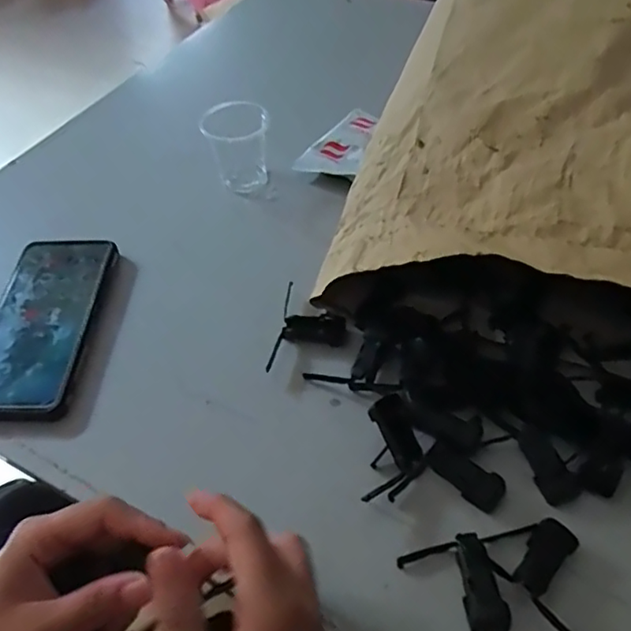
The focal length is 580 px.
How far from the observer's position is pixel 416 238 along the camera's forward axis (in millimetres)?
392

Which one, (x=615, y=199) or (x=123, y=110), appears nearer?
(x=615, y=199)

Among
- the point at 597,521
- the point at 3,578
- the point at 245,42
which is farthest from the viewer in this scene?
the point at 245,42

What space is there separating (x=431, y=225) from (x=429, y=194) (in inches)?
1.42

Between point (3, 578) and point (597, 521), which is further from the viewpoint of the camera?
point (597, 521)

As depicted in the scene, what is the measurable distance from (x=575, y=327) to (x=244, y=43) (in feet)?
2.141

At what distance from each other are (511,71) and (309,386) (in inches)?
11.89

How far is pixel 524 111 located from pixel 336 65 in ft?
1.786

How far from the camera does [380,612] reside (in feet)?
1.054

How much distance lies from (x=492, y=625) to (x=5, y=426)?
332mm

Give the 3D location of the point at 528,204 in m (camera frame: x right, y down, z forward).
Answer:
(0.142, -0.074, 0.389)

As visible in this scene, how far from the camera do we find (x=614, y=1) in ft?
1.571

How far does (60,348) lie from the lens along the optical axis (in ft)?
1.422

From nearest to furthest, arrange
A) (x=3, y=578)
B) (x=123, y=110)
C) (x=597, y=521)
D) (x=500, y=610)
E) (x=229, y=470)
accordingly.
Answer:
(x=3, y=578), (x=500, y=610), (x=597, y=521), (x=229, y=470), (x=123, y=110)

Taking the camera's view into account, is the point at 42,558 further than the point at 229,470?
No

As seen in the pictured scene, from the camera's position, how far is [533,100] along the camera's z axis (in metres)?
0.444

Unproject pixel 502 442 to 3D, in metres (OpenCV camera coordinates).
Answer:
(0.120, 0.081, 0.376)

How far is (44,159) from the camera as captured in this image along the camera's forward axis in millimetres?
658

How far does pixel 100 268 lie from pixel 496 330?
31.4cm

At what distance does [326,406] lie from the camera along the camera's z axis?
0.406 metres

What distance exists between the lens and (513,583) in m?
0.323

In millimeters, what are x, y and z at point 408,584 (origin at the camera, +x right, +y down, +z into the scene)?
(52, 151, 330)

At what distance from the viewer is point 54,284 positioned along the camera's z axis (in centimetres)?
47.8
